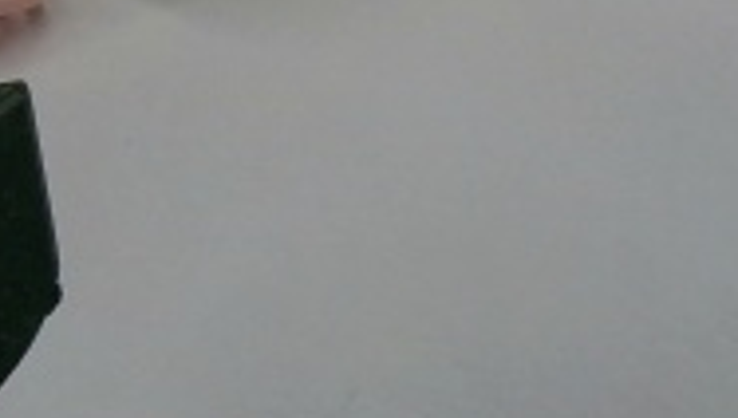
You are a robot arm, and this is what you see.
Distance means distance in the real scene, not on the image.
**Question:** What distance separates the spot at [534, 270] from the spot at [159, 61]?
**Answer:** 13.7 cm

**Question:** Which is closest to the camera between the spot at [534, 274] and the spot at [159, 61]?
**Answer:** the spot at [534, 274]

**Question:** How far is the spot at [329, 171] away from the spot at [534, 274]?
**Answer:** 6.0 cm

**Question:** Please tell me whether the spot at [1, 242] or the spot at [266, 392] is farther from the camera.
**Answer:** the spot at [266, 392]

